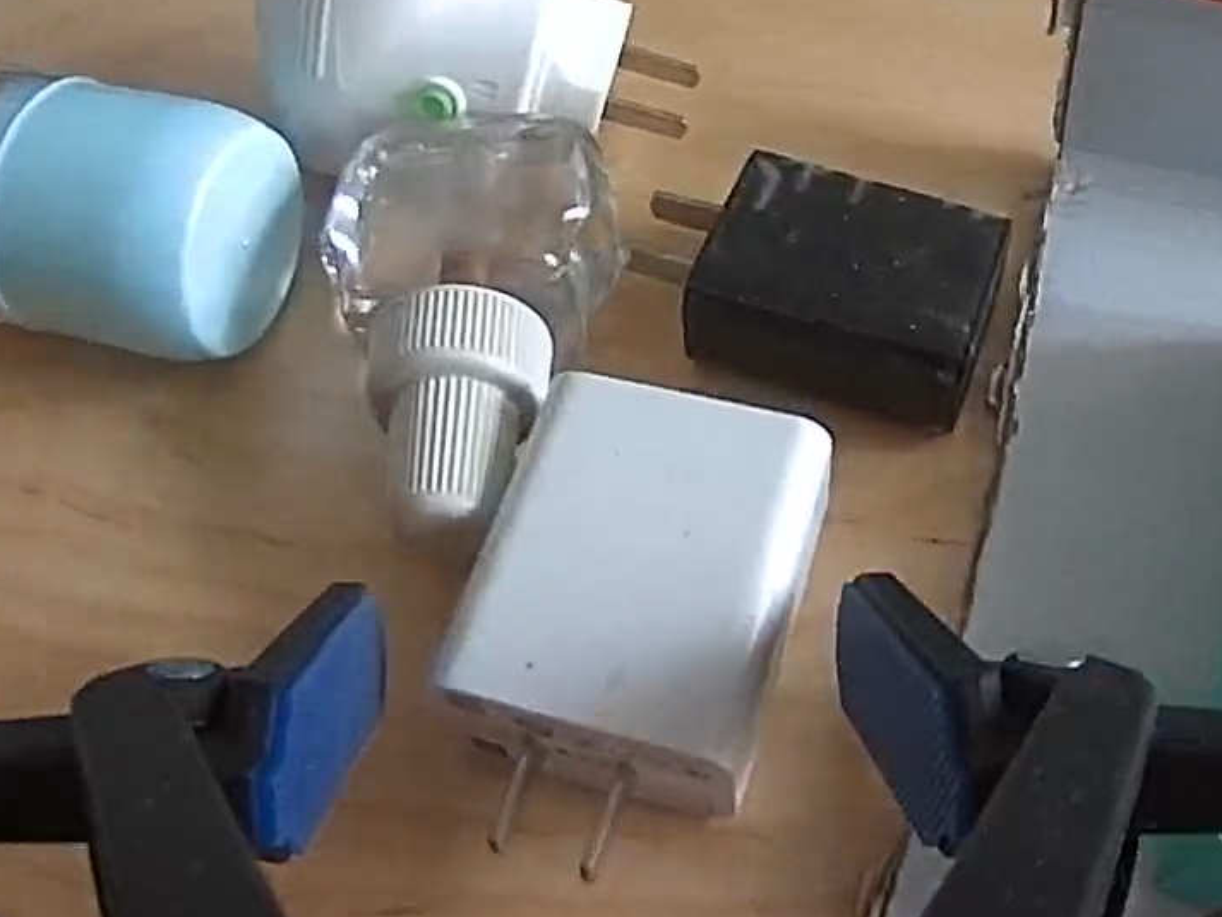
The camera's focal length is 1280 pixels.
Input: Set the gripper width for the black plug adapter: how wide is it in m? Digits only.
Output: 0.044
